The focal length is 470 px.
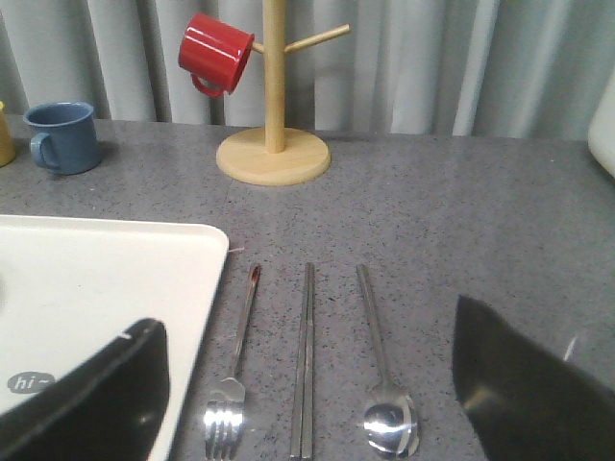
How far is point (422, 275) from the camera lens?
0.440 metres

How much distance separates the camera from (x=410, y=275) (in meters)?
0.440

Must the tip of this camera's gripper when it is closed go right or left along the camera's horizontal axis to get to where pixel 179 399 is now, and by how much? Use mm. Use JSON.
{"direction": "left", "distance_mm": 87}

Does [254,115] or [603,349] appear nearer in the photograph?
[603,349]

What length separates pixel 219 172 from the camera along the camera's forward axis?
23.11 inches

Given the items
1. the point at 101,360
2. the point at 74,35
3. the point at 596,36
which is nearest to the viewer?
the point at 101,360

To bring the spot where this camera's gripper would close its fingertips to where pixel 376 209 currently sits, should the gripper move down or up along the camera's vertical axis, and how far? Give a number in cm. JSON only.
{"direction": "up", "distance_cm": 4.3}

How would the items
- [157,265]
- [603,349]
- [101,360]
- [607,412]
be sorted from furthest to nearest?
[157,265] > [603,349] > [101,360] > [607,412]

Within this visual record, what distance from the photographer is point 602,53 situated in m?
0.633

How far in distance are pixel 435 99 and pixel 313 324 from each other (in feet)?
1.439

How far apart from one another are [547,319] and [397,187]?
22.9 centimetres

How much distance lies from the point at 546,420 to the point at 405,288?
35.3cm

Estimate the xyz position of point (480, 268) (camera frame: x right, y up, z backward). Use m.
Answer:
(0.167, -0.046, -0.450)

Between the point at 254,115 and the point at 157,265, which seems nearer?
the point at 157,265

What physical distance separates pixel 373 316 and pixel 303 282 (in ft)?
0.239

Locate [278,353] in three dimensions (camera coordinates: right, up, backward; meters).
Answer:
(-0.020, -0.102, -0.361)

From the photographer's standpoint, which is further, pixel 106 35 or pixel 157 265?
pixel 106 35

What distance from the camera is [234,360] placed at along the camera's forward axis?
1.149ft

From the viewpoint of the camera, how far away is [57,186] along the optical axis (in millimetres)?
547

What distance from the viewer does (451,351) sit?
36.8 cm

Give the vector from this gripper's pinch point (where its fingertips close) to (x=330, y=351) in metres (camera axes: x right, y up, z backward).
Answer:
(0.017, -0.070, -0.247)

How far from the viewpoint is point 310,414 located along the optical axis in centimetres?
31.9

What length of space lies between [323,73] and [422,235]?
29.5 centimetres

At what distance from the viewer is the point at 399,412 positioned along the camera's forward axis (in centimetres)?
32.1

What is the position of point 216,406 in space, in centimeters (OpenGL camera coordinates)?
(-5.9, -12.5, -31.7)

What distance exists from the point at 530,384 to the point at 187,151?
1.959 ft

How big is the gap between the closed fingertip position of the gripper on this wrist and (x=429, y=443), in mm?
233
